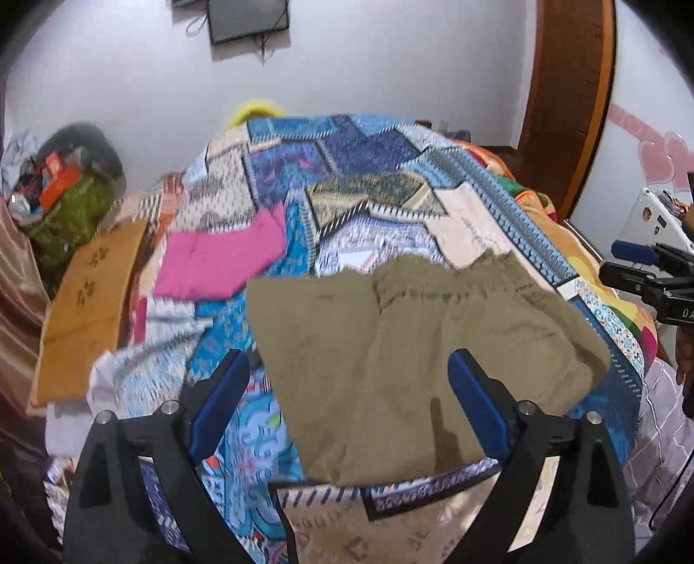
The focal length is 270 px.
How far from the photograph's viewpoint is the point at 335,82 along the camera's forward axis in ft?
3.953

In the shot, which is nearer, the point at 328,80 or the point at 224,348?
the point at 224,348

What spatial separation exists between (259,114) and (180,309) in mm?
1296

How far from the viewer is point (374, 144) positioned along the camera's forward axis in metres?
0.611

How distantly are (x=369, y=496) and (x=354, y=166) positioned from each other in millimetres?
606

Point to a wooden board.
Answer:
(87, 313)

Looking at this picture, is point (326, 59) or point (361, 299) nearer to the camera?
point (361, 299)

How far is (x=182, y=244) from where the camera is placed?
0.434 metres

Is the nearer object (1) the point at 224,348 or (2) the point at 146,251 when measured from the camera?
(1) the point at 224,348

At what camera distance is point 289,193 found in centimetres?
44.2

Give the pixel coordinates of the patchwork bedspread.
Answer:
(372, 203)

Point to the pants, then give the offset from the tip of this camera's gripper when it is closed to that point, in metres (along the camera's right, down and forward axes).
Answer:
(416,355), offset (0.050, 0.022, 0.060)

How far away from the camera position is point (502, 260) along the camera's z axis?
0.267 metres

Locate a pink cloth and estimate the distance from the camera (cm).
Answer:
(221, 260), 40.9 cm

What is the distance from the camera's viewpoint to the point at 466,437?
0.461 ft

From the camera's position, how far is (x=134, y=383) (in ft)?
0.767

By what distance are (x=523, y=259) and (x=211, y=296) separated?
493mm

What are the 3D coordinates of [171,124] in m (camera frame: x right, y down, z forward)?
(-0.952, -0.833, 1.014)

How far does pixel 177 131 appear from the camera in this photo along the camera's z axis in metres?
1.056

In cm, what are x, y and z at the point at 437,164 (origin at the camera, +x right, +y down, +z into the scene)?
(19.2, -25.0, 52.0)

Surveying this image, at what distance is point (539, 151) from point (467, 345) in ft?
7.796
